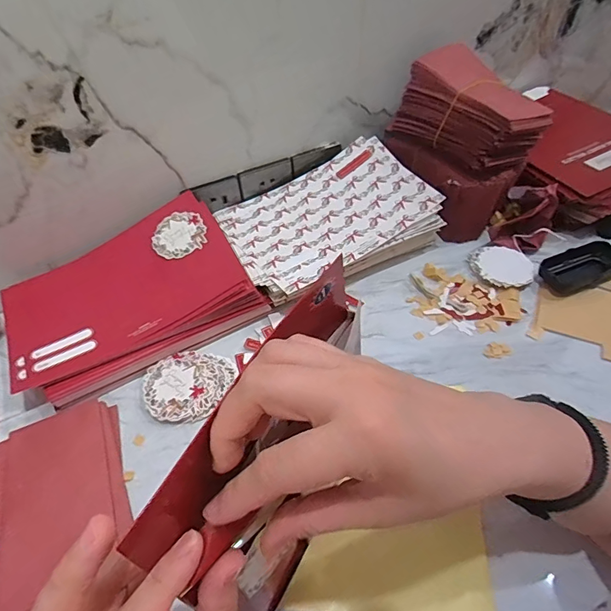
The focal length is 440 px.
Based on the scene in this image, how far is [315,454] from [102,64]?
0.488m

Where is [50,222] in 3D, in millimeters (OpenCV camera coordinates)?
(-322, -106, 555)

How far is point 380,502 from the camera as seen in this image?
0.634 ft

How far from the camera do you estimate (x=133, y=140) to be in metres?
0.536

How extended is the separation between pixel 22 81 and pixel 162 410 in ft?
1.206

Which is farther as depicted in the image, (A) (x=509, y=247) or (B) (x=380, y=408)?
(A) (x=509, y=247)

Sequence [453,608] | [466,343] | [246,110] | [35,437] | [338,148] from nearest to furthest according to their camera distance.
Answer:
1. [453,608]
2. [35,437]
3. [466,343]
4. [246,110]
5. [338,148]

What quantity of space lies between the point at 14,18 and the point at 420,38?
548 mm

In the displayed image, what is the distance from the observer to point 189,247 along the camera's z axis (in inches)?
21.63

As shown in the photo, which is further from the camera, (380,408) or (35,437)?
(35,437)

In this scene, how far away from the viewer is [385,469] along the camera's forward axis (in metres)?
0.173

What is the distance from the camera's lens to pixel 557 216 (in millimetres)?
612

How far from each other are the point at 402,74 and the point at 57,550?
77.0cm

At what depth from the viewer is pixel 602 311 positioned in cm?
54.1

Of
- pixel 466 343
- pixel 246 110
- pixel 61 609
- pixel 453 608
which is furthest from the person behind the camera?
pixel 246 110

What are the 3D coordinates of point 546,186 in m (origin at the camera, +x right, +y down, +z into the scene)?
(0.328, -0.162, 0.599)

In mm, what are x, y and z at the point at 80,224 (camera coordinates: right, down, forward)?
(-297, -107, 580)

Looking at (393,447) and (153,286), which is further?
(153,286)

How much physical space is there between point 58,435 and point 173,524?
0.323 meters

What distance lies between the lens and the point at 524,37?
717 mm

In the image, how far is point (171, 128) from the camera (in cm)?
54.7

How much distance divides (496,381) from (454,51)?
1.492ft

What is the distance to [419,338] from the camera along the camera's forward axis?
1.716 feet
